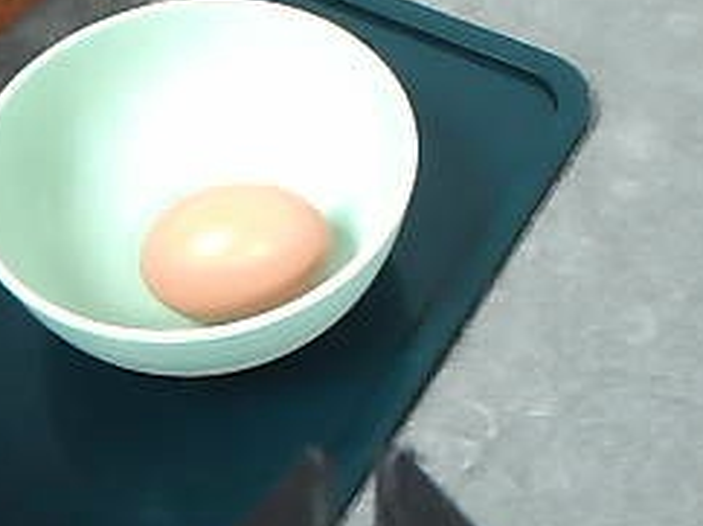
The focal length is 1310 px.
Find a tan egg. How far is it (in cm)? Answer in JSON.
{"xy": [230, 251], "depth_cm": 39.2}
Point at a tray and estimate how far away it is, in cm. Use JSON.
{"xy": [50, 483], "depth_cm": 38.9}
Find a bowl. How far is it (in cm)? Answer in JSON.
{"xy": [167, 100], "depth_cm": 44.0}
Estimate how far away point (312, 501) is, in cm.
11.2
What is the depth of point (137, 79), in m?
0.434
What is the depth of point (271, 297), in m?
0.391
